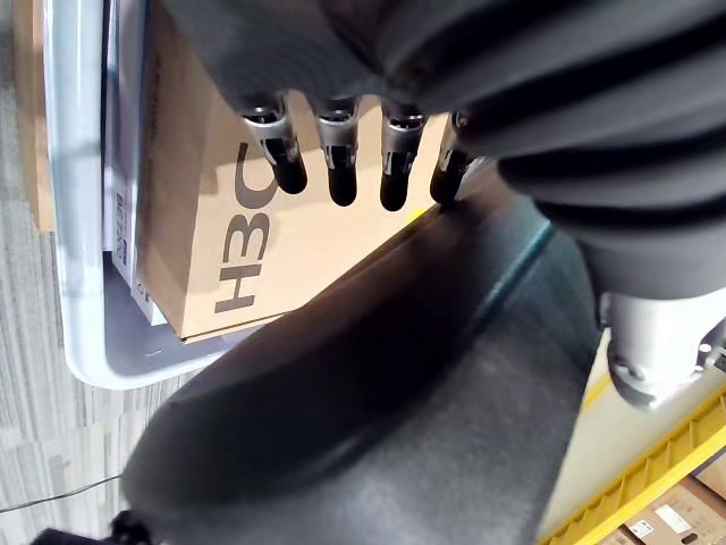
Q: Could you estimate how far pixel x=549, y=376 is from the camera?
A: 9.4 cm.
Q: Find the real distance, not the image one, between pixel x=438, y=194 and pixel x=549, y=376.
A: 8.3 cm.
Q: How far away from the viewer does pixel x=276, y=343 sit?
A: 9.0 cm.
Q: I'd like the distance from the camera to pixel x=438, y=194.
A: 14.6 cm.
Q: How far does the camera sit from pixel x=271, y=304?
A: 30.6 cm.
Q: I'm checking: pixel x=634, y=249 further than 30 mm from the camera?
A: Yes.
